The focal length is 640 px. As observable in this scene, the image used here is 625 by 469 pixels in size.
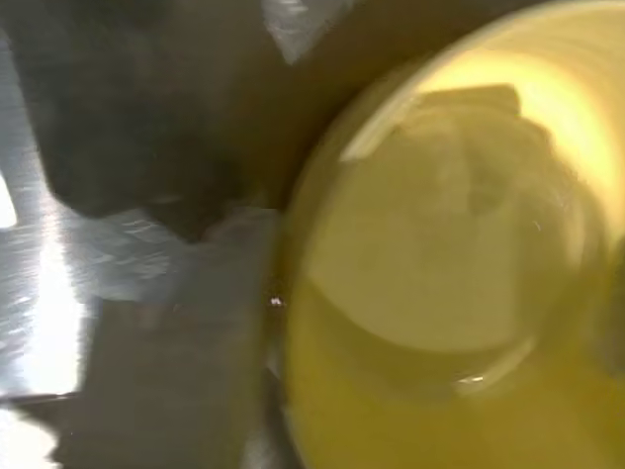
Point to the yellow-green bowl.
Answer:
(536, 271)

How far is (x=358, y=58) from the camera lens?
0.448 ft

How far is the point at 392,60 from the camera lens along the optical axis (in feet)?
0.45

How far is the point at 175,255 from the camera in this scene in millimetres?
138

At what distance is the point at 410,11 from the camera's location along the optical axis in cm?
13.7

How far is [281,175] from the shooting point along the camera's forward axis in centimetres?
14.0
